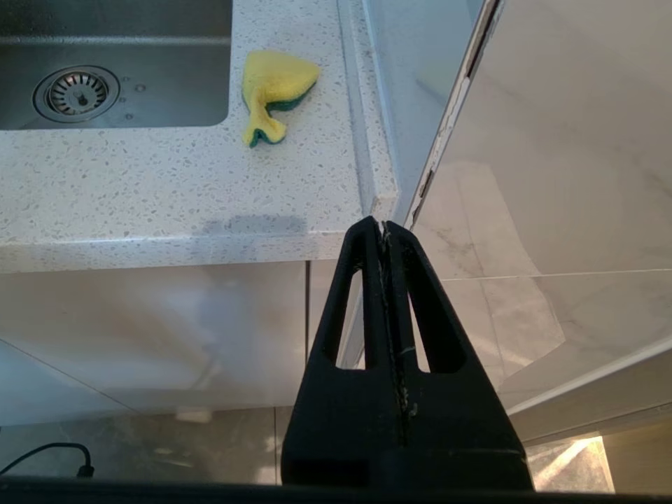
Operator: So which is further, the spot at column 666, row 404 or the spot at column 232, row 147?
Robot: the spot at column 666, row 404
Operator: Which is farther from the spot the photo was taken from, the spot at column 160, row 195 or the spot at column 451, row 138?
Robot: the spot at column 160, row 195
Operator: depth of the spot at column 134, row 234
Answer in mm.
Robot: ~294 mm
